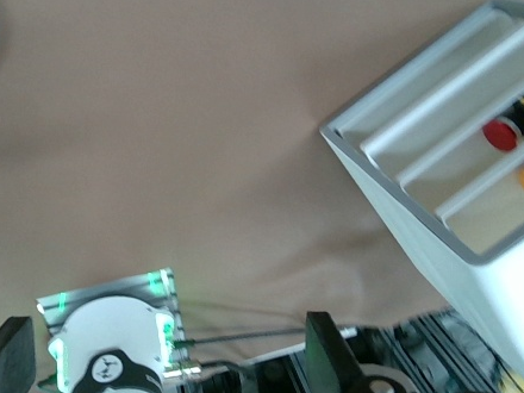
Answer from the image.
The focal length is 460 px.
Q: Break down the path from the hand to the red-capped button at (500, 133) into its three gripper-frame parts. No need to be exact.
A: 12 inches to the right; 2 inches up; 12 inches forward
